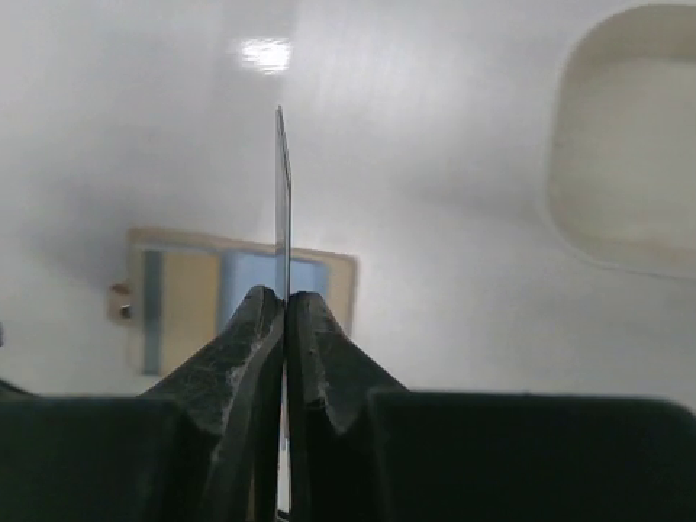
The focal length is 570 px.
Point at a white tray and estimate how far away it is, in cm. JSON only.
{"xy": [656, 164], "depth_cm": 27.9}
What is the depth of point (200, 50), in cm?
35.9
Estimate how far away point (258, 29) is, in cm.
34.4
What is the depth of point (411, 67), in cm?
31.5
